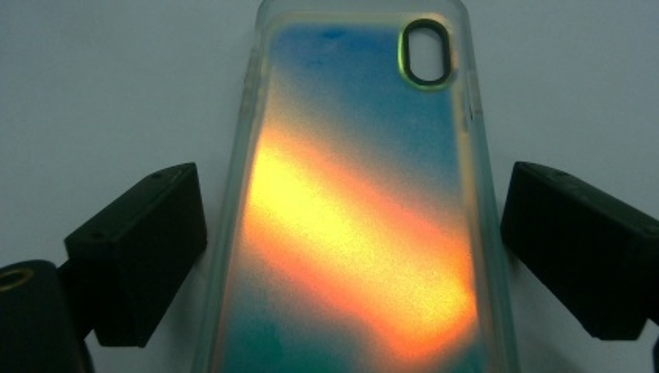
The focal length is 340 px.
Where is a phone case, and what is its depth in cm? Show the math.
Location: (353, 210)
Edges: (227, 186), (491, 186)
Apparent span = 491 - 227 = 264 px
Actual span ≈ 8.1 cm
Distance from the camera = focal length * actual span / apparent span = 340 * 8.1 / 264 = 10.4 cm
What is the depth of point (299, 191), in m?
0.102
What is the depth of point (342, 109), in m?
0.114
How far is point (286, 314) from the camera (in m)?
0.088
